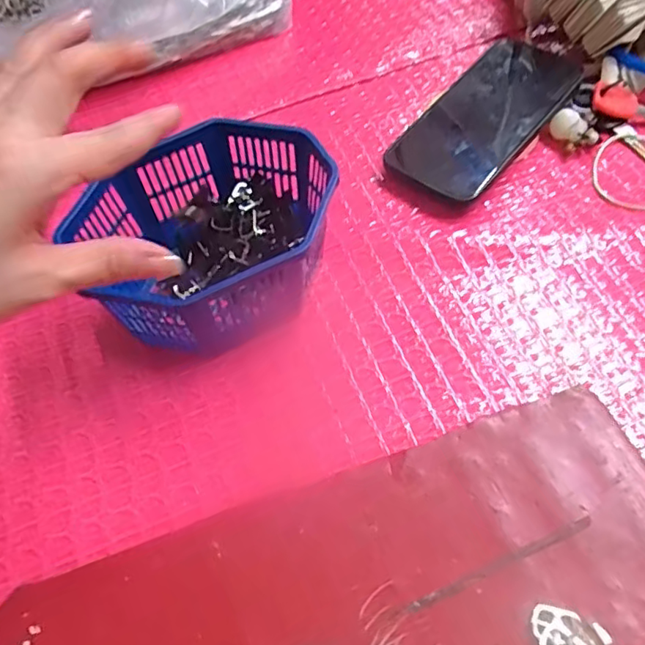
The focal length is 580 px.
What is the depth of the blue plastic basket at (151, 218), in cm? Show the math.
Opposite edges: (52, 236), (324, 236)
True size parallel to the image plane ≈ 16.0 cm
Size in the image = 324 − 52 = 272 px
Depth = focal length × true size / size in the image = 580 × 16.0 / 272 = 34.1 cm
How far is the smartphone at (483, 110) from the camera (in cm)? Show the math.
Opposite edges: (420, 184), (553, 52)
True size parallel to the image plane ≈ 13.6 cm
Size in the image = √((553 − 420)² + (184 − 52)²) = 187 px
Depth = focal length × true size / size in the image = 580 × 13.6 / 187 = 42.2 cm
